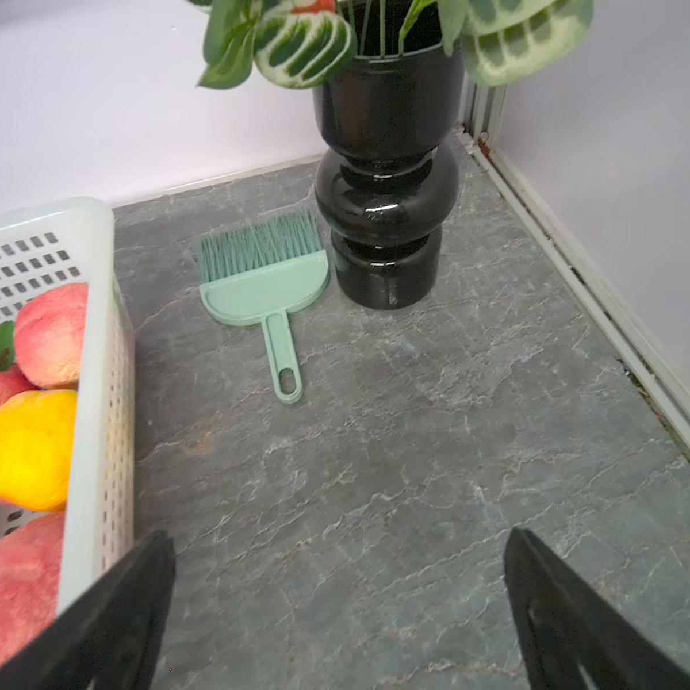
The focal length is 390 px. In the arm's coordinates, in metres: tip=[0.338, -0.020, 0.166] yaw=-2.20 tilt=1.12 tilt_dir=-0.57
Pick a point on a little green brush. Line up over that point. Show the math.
Little green brush: at (265, 287)
Where the gripper would land: (372, 610)
Offset right in the picture ≈ -0.083 m
Offset up in the picture ≈ 0.226 m
Picture right, in the arm's axes = (cos(yaw), sin(yaw)) = (cos(-2.20), sin(-2.20)) = (-0.589, -0.808)
Picture up, in the arm's axes = (-sin(yaw), cos(yaw)) = (0.808, -0.589)
Move = offset right × picture right + offset up × picture up = -0.083 × (-0.589, -0.808) + 0.226 × (0.808, -0.589) = (0.231, -0.066) m
Target = tip + move = (0.338, -0.020) + (0.231, -0.066) = (0.569, -0.086) m
Distance to move = √(0.231² + (-0.066)²) = 0.240 m
Lined up to begin with (within 0.02 m)? 0.240 ≥ 0.02, so no
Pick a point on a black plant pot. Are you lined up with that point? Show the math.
Black plant pot: at (385, 179)
Where the gripper would land: (372, 610)
Offset right in the picture ≈ 0.026 m
Offset up in the picture ≈ 0.204 m
Picture right, in the arm's axes = (cos(yaw), sin(yaw)) = (cos(-2.20), sin(-2.20)) = (-0.589, -0.808)
Picture up, in the arm's axes = (-sin(yaw), cos(yaw)) = (0.808, -0.589)
Move = offset right × picture right + offset up × picture up = 0.026 × (-0.589, -0.808) + 0.204 × (0.808, -0.589) = (0.150, -0.141) m
Target = tip + move = (0.338, -0.020) + (0.150, -0.141) = (0.488, -0.161) m
Distance to move = √(0.150² + (-0.141)²) = 0.206 m
Lined up (within 0.02 m)? 0.206 ≥ 0.02, so no
